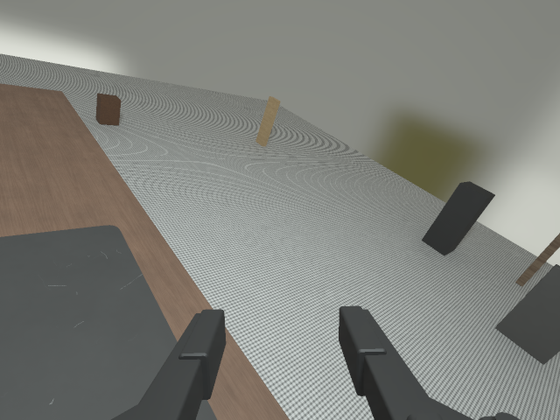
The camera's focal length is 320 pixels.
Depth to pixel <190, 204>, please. 213.7 centimetres
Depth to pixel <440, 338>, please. 180.6 centimetres
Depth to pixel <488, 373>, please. 169.1 centimetres
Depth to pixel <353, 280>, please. 200.8 centimetres
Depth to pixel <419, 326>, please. 183.1 centimetres
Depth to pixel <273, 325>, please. 149.1 centimetres
